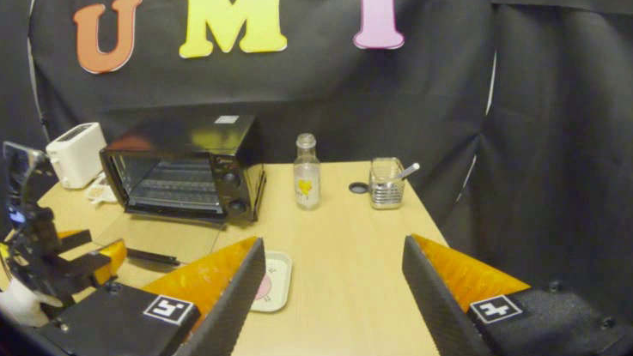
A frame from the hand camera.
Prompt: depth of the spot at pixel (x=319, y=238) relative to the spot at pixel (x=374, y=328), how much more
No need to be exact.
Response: 19 cm

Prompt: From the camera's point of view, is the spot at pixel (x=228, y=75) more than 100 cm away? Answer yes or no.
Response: No

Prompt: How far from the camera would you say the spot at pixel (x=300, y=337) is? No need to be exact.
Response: 34 cm

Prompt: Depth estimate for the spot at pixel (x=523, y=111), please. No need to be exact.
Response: 69 cm

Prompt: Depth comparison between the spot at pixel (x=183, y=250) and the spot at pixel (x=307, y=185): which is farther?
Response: The spot at pixel (x=307, y=185)

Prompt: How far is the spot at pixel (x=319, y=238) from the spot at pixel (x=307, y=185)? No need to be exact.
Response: 14 cm

